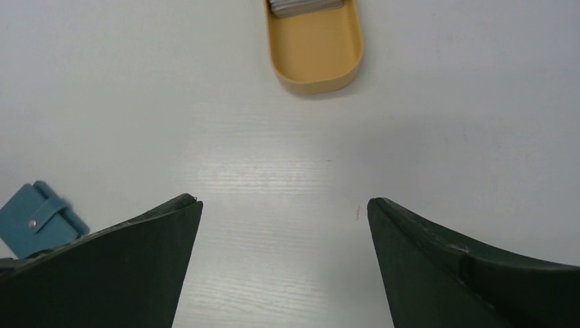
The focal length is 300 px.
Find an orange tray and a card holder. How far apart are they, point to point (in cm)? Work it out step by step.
Orange tray: at (314, 40), depth ≈ 35.2 cm
Card holder: at (41, 225), depth ≈ 35.3 cm
Gap across the image ≈ 39.9 cm
Depth gap = 35.3 - 35.2 = 0.1 cm
Distance = sqrt(gap across the image^2 + depth gap^2) = sqrt(39.9^2 + 0.1^2) = 39.9 cm
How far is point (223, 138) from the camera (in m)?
0.36
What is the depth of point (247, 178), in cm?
35.0
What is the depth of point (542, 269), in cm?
4.8
